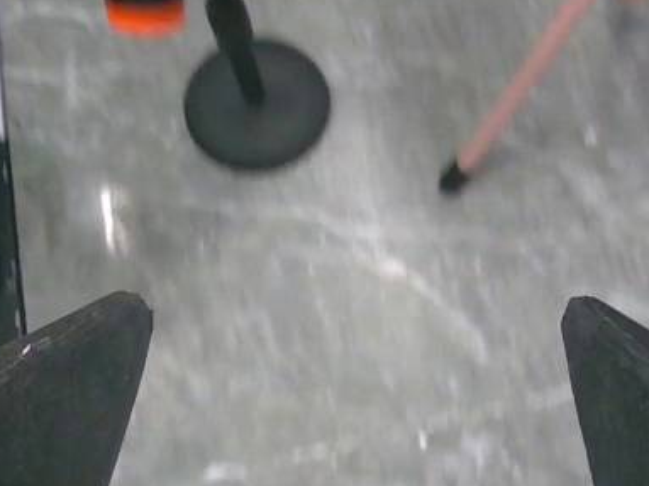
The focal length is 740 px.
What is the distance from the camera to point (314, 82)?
1.837ft

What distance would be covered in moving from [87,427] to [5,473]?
25mm

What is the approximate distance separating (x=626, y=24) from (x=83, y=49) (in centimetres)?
43.3

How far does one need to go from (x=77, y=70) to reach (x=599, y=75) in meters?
0.409

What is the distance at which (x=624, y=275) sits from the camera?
1.707 feet

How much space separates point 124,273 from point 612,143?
0.376m

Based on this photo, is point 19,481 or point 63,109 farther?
point 63,109

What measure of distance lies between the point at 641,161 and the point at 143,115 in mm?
382

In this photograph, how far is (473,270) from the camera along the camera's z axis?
528mm

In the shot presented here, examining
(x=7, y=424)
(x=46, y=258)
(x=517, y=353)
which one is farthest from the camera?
(x=46, y=258)

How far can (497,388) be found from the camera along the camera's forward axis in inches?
19.94

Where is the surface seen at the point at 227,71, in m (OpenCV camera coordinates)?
(-0.073, -0.130, 0.562)

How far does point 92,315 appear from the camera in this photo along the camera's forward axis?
132mm

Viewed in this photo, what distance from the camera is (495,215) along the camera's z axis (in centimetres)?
53.6

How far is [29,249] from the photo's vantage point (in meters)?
0.551

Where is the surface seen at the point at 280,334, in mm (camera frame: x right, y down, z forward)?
(-30, 64, 525)

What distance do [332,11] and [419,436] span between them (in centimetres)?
33.3

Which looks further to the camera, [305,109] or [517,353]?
[305,109]

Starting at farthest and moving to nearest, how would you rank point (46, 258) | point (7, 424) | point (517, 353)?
point (46, 258) > point (517, 353) > point (7, 424)

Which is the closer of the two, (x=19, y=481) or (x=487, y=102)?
(x=19, y=481)

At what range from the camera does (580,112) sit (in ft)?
1.813

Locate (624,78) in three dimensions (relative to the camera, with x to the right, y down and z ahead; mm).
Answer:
(236, -129, 558)

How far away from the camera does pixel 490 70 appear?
565 mm
